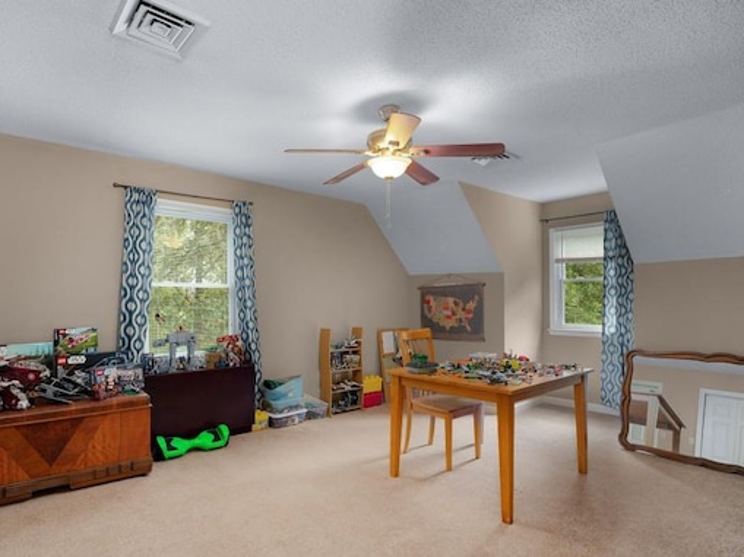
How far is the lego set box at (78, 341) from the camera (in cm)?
344.5
